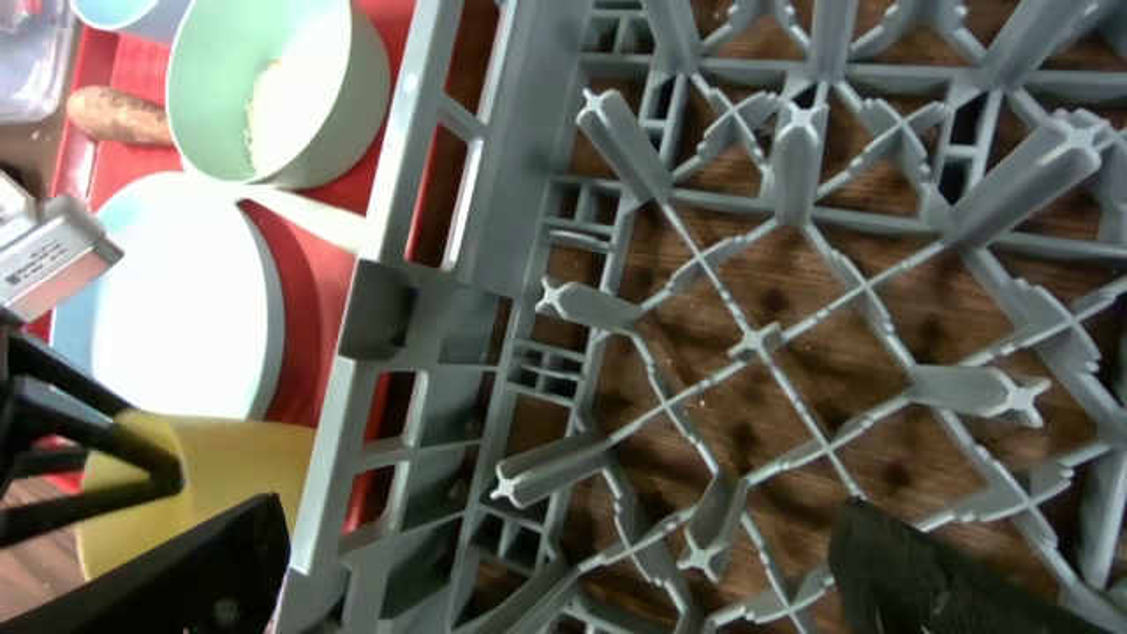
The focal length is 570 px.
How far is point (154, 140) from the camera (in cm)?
33.7
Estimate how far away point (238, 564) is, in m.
0.081
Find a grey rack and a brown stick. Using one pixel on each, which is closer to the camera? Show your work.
Grey rack: at (405, 317), depth ≈ 18.6 cm
Brown stick: at (113, 115), depth ≈ 33.7 cm
Depths: 18.6 < 33.7
Closer: grey rack
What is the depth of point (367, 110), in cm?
27.2
